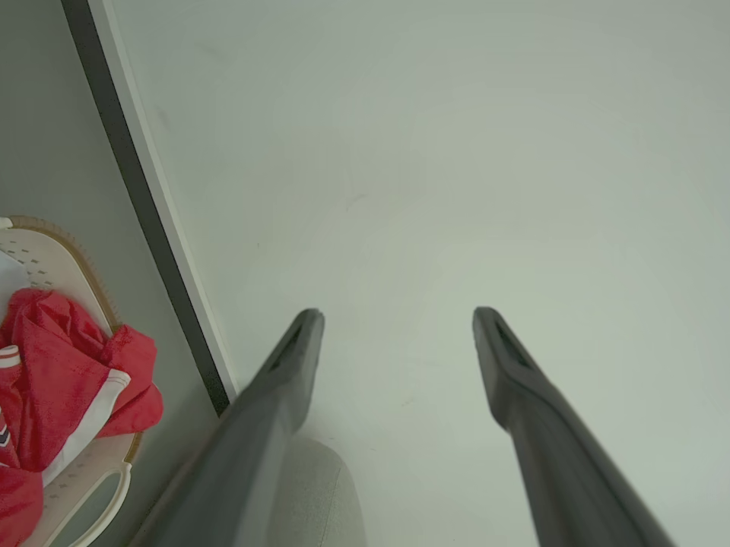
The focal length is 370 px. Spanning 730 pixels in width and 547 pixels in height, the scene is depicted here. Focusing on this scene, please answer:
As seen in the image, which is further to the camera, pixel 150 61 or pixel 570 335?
pixel 570 335

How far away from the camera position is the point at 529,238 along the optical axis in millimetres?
561

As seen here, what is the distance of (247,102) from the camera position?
534 mm

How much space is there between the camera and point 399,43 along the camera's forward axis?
474 mm

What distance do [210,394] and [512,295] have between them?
2.195ft

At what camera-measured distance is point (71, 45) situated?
20.60 inches

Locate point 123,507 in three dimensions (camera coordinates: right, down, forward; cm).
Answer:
(-39.1, 37.9, 59.1)

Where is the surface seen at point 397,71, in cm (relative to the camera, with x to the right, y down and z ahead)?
(4.3, -26.3, 48.8)

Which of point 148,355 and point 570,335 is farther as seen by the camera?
point 570,335

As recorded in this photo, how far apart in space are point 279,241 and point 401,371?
0.338m

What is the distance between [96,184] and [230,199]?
188mm

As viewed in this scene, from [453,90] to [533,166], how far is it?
15.2cm

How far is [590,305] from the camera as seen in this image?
594 mm

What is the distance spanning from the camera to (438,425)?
0.775 m

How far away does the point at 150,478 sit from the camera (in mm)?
657

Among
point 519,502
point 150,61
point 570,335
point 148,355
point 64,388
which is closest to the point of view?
point 64,388

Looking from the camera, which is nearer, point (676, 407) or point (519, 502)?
point (676, 407)

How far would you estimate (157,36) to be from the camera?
513 millimetres

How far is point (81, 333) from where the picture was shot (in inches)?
15.26

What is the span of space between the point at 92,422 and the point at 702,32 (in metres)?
0.797

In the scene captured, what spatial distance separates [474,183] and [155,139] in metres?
0.482

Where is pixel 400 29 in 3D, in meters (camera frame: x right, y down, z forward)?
(0.044, -0.303, 0.466)

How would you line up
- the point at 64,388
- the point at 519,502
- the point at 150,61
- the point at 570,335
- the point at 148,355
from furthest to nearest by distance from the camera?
the point at 519,502 → the point at 570,335 → the point at 150,61 → the point at 148,355 → the point at 64,388
